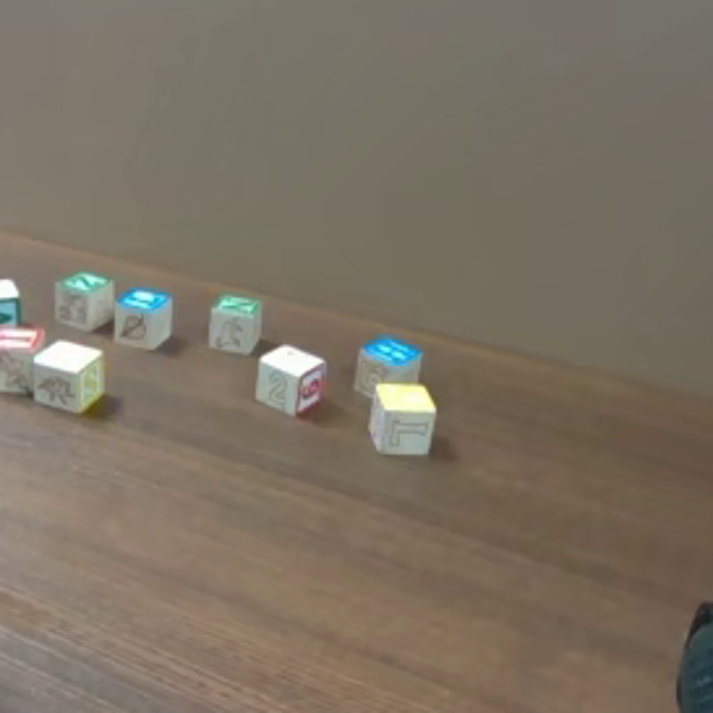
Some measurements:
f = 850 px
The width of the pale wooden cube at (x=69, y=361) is four centimetres.
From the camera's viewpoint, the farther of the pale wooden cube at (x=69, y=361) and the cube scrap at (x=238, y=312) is the cube scrap.
